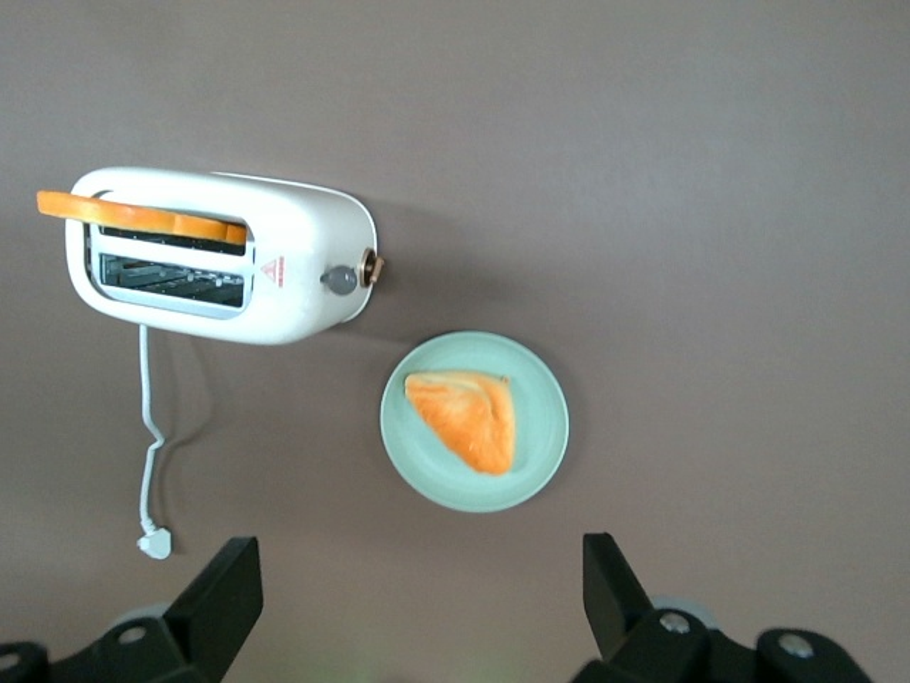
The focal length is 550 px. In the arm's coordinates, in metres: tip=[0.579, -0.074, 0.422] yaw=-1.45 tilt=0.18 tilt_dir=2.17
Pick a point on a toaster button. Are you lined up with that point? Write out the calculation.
Toaster button: at (340, 279)
Going straight down, the gripper lands at: (519, 307)
Offset right in the picture ≈ -0.132 m
Offset up in the picture ≈ 0.044 m
Picture right, in the arm's axes = (cos(yaw), sin(yaw)) = (cos(-1.45), sin(-1.45)) = (0.121, -0.993)
Picture up, in the arm's axes = (-sin(yaw), cos(yaw)) = (0.993, 0.121)
Move = offset right * picture right + offset up * picture up = -0.132 * (0.121, -0.993) + 0.044 * (0.993, 0.121) = (0.028, 0.136) m
Target = tip + move = (0.579, -0.074) + (0.028, 0.136) = (0.607, 0.062) m
Distance to move = sqrt(0.028^2 + 0.136^2) = 0.139 m
Lined up (within 0.02 m)? 0.139 >= 0.02, so no
